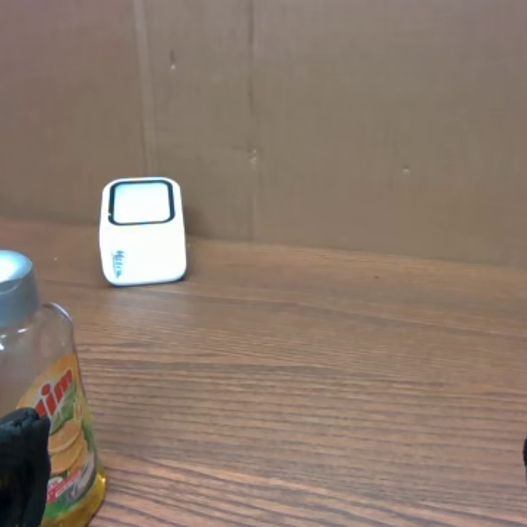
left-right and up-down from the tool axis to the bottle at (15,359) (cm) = 13 to the left, 6 down
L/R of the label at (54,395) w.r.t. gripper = left
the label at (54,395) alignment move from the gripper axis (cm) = 12 to the left, 8 down
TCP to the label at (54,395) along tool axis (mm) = 109
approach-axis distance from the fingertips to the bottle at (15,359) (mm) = 103
